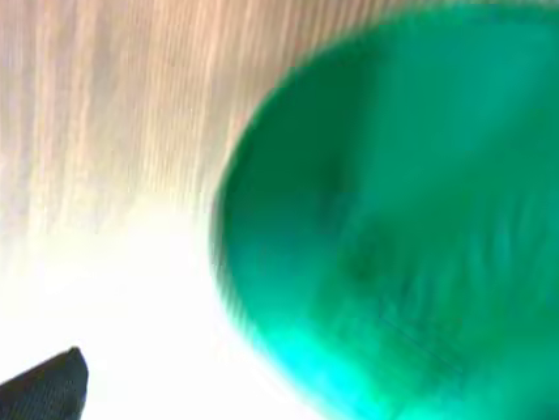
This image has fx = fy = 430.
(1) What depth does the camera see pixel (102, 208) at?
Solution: 0.173 m
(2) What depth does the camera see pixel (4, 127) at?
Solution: 0.177 m
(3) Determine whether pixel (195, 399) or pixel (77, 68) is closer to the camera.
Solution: Pixel (77, 68)
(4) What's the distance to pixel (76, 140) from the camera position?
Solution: 0.168 m
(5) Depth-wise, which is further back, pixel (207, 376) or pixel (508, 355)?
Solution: Pixel (207, 376)
